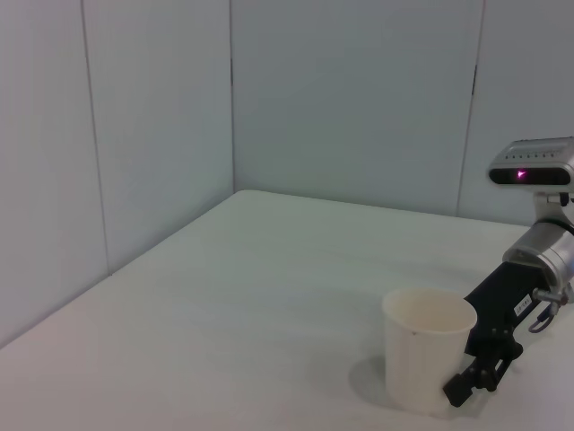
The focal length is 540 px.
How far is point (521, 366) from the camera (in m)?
0.511
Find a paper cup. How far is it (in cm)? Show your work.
Pixel: (430, 359)
Edge pixels: (384, 350), (464, 350)
Apparent size = 464 − 384 = 80 px
Actual size ≈ 6.5 cm
Distance from the camera = focal length × actual size ÷ apparent size = 540 × 6.5 ÷ 80 = 43.9 cm
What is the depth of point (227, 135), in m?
0.961
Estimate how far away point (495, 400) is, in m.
0.463
